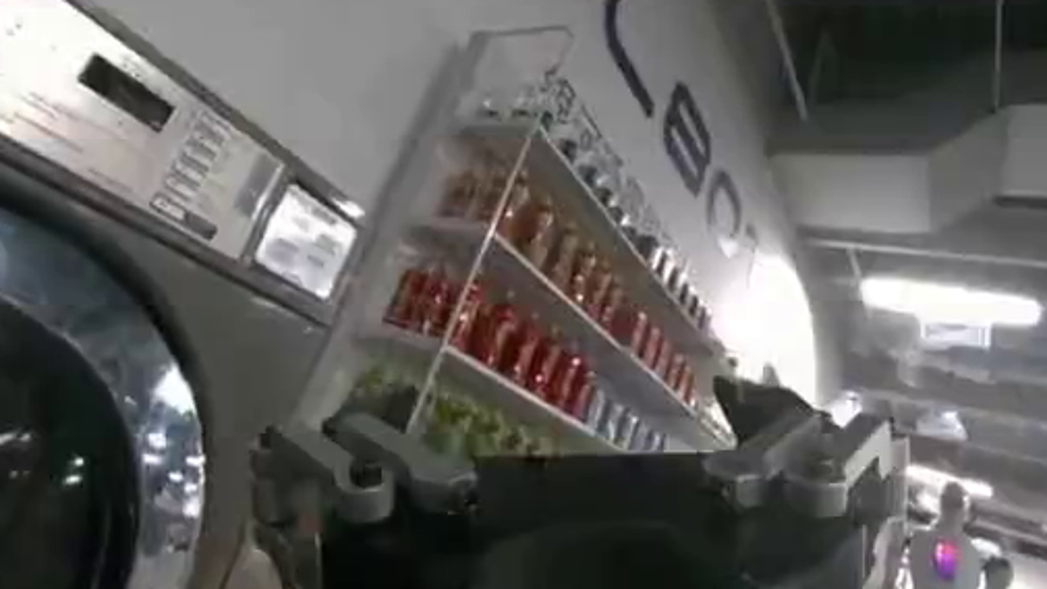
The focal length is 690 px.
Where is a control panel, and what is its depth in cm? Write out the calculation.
Location: (98, 94)
Edge pixels: (50, 160), (115, 40)
Size in pixels = √((115 - 50)² + (160 - 40)²) = 136 px
True size ≈ 10.7 cm
Distance from the camera = focal length × true size / size in pixels = 690 × 10.7 / 136 = 54.3 cm
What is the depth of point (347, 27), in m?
1.838
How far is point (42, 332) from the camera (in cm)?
53.2
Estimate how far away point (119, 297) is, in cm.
57.6
